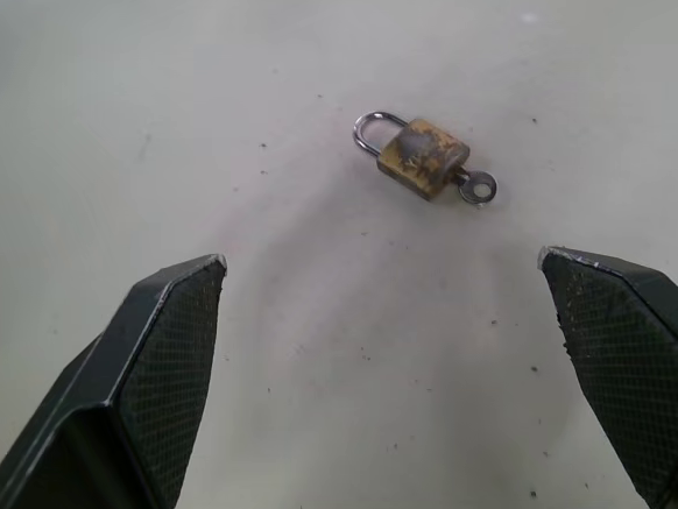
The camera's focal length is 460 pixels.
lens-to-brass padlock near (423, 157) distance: 6 in
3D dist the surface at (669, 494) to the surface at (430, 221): 4 in
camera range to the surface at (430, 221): 6 in
